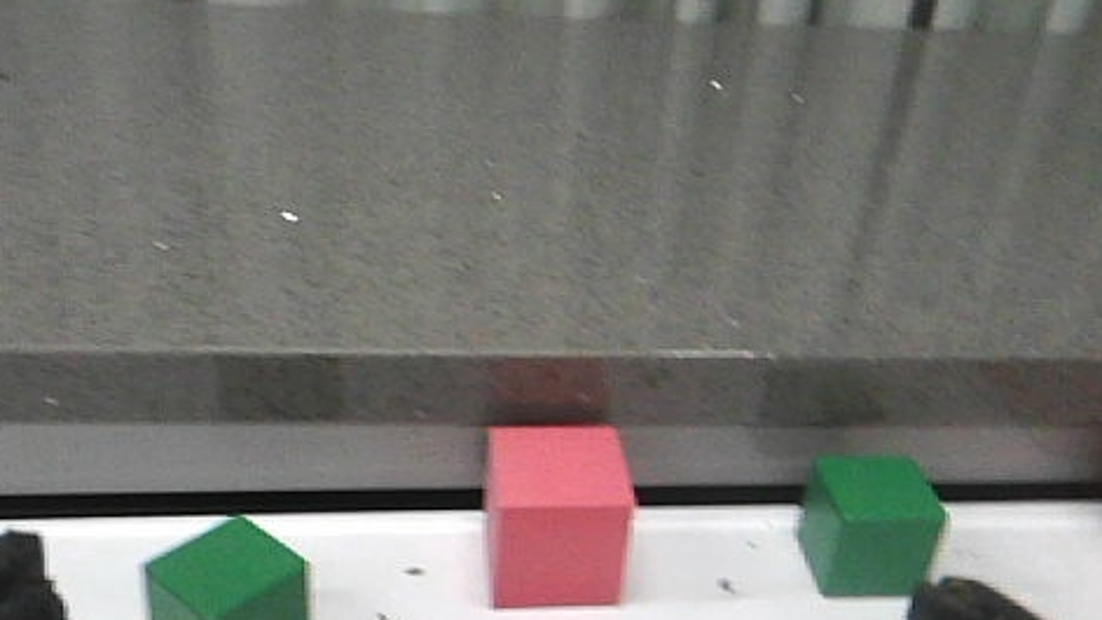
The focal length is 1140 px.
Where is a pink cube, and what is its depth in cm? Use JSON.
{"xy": [562, 501], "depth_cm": 48.8}
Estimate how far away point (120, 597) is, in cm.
51.2
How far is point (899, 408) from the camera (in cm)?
56.1
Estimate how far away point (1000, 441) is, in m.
0.578
